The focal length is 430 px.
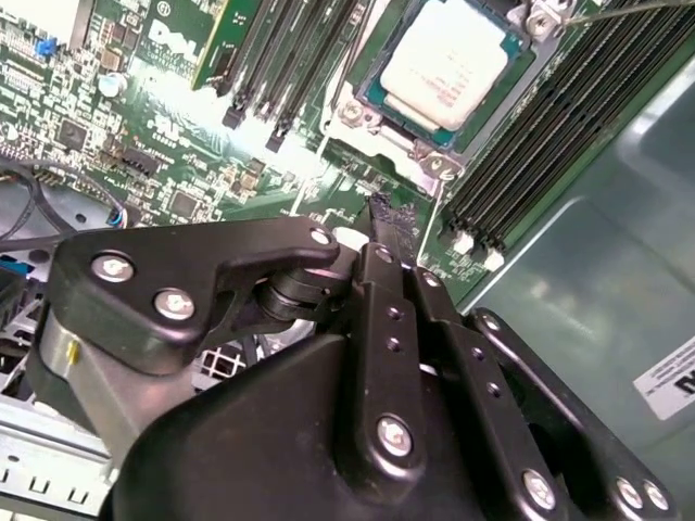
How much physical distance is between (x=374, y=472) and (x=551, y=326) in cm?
15.9

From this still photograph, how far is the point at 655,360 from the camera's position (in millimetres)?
143

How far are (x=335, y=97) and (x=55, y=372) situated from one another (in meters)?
0.154

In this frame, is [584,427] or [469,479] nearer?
[469,479]

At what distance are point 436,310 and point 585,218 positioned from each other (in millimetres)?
132

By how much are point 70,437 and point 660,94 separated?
1.027 feet

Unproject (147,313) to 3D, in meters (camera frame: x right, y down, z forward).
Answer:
(-0.030, 0.008, 0.065)

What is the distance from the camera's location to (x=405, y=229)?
0.501ft

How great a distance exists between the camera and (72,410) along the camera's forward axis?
76 millimetres

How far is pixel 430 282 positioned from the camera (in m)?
0.126

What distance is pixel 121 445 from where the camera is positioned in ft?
0.203

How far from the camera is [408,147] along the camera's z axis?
200 mm

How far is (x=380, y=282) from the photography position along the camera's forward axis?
4.18 inches

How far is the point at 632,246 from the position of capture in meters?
0.172

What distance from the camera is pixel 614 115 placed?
0.196m

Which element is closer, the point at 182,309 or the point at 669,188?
the point at 182,309

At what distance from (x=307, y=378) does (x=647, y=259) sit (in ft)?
0.500

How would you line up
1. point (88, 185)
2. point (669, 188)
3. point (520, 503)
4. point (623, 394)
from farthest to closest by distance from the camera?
1. point (88, 185)
2. point (669, 188)
3. point (623, 394)
4. point (520, 503)

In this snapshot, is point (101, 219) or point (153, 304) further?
point (101, 219)

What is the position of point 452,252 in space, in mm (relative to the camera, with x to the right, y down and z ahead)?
(59, -3, 238)

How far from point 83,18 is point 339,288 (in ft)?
0.523

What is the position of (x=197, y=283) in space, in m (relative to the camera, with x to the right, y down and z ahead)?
(-0.027, 0.005, 0.077)

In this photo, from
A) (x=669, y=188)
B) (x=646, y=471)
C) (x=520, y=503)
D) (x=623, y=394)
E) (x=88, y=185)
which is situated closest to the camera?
(x=520, y=503)
